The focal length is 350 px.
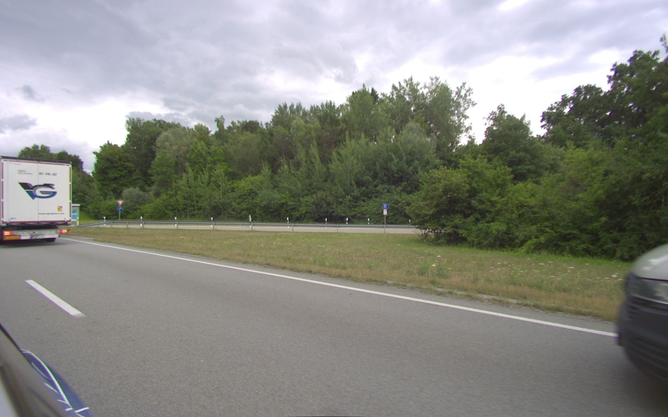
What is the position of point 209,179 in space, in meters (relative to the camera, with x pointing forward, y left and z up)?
(66.65, 22.88, 5.20)

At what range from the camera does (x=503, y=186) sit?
18.3 metres

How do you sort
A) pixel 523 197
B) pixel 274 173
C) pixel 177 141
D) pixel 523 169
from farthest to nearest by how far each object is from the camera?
pixel 177 141
pixel 274 173
pixel 523 169
pixel 523 197

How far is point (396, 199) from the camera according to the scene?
41.3 m

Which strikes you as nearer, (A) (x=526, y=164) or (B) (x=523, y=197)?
(B) (x=523, y=197)

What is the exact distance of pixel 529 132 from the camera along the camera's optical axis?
39.0 meters

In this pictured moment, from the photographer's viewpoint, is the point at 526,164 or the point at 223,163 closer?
the point at 526,164

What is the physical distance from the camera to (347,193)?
46.4 meters

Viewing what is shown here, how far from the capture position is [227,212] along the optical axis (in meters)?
56.4

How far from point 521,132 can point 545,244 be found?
30.2 meters

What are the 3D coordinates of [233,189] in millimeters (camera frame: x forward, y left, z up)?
(59172, 16300, 2934)

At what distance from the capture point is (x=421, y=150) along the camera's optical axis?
43.8 meters

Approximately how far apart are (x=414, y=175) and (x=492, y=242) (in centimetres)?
2600

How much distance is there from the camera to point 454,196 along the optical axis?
18212 millimetres

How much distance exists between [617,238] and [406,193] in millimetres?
30653

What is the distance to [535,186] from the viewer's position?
1979 centimetres

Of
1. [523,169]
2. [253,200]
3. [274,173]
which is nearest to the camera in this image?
[523,169]

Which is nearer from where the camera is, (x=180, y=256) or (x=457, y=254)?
(x=180, y=256)

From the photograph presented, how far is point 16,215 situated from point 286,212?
121 ft

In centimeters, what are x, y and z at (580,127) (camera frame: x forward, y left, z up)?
(5123, -3715, 1142)

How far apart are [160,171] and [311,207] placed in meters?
38.9

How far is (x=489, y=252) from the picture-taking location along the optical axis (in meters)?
17.2

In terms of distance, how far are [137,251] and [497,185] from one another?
17303 millimetres
